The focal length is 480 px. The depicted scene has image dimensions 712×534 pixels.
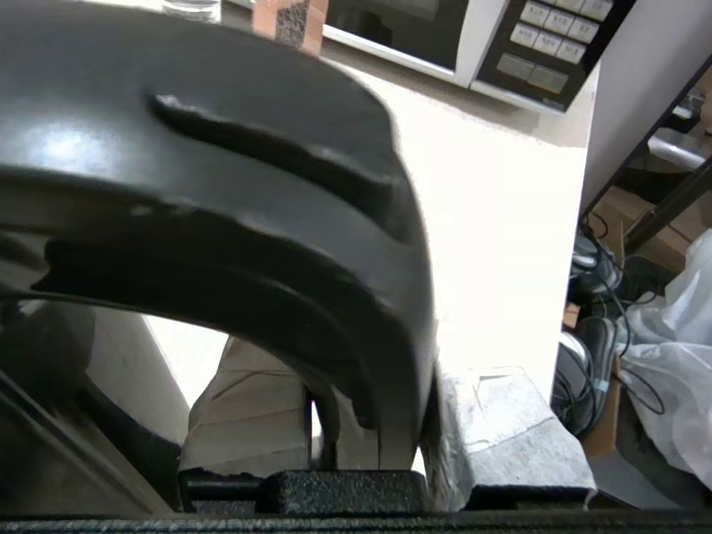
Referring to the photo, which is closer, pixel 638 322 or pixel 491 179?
pixel 491 179

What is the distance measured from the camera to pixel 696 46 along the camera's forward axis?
0.703 metres

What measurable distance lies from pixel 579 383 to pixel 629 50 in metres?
0.554

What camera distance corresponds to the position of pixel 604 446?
88.0 centimetres

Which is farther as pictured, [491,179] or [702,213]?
[702,213]

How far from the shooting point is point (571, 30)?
0.442m

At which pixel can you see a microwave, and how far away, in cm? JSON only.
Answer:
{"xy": [474, 38], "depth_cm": 47.1}

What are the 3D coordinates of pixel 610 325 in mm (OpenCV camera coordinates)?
(509, 117, 1006)

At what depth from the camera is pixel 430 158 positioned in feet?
1.488

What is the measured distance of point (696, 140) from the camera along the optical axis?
189.3 cm

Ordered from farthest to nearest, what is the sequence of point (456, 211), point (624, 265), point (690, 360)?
1. point (624, 265)
2. point (690, 360)
3. point (456, 211)

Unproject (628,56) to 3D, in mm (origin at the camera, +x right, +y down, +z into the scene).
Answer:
(383, -298, 706)

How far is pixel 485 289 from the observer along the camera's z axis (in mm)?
364

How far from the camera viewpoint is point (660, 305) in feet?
3.577

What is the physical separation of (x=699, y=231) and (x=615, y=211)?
0.797 ft

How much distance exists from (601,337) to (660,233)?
0.688 meters

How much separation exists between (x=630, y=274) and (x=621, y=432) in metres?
0.402

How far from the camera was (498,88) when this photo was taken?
501 mm
